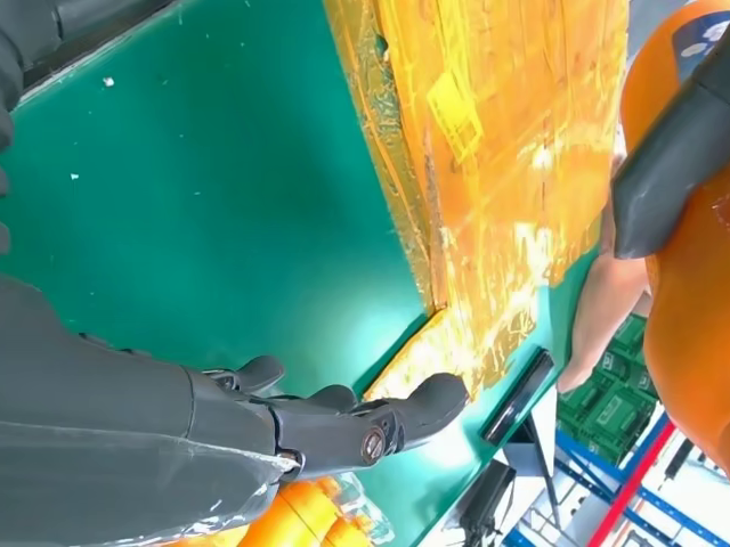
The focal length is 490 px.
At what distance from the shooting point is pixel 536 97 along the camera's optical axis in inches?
18.12

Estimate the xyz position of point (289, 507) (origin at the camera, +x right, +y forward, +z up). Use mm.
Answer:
(-62, 396, -192)

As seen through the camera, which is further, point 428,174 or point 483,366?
point 483,366

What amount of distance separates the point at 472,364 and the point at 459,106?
1.102 ft

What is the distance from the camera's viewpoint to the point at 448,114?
382 millimetres

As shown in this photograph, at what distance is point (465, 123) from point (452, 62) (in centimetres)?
5.5

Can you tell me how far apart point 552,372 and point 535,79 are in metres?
0.56

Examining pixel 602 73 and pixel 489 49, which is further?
pixel 602 73

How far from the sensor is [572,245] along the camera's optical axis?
0.68 meters

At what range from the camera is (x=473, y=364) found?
0.61 m

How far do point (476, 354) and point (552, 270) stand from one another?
0.561 ft

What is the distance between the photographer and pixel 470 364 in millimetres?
607

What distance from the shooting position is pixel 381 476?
1.903ft

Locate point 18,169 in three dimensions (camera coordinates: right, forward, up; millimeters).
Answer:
(-153, 208, 46)

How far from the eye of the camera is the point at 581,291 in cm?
80.1

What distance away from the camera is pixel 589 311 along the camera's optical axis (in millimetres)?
805

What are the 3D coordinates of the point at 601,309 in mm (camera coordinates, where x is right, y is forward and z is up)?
(373, 792, -57)

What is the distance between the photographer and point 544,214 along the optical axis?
1.922 ft

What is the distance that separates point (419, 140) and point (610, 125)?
351 millimetres

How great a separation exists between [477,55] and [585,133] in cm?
25.3
